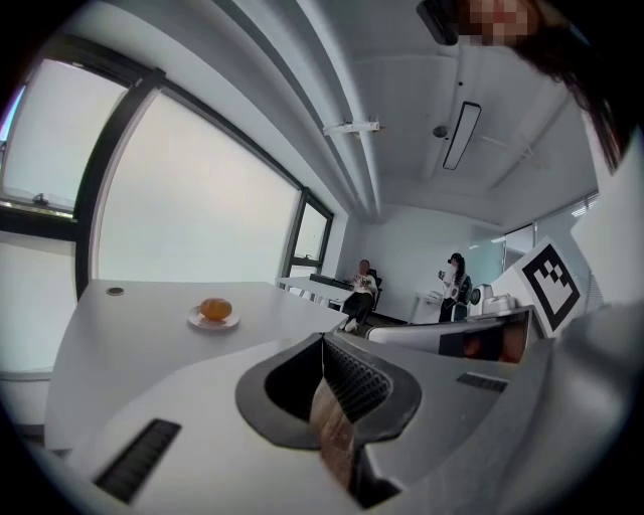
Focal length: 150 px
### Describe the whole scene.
A wide fisheye view shows a bright white room with frosted windows on the left and pipes along the ceiling. A pale table in the foreground holds a small plate with a rounded golden-brown item, and a dark gripper is at the bottom. People are in the background, and part of another person is visible at the top right.

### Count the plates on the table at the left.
One plate.

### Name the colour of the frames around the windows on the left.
The window frames are black.

### Camera-to-point 413,180 range? In m, please. Tell me briefly.
Estimated at 2.95m.

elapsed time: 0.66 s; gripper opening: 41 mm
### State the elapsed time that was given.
0.66 s

### Quick one: depth of the food at 215,308? In m, please. Tell me briefly.
Depth: 0.35m.

